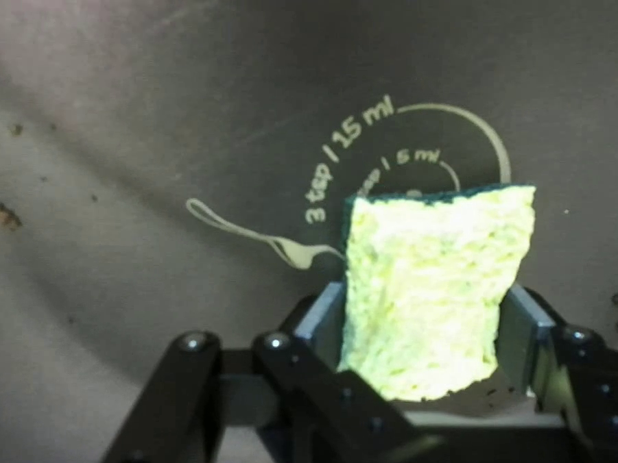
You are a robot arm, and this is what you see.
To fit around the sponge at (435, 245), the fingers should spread 4.7 cm.
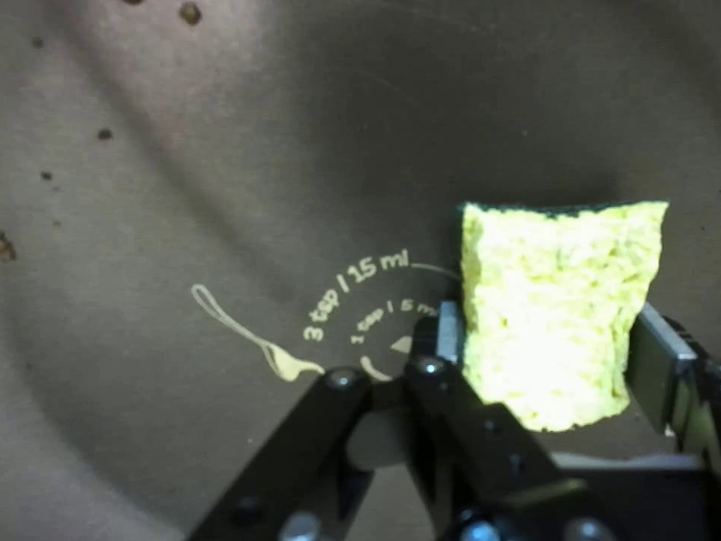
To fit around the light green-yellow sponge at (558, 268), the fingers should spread 4.6 cm.
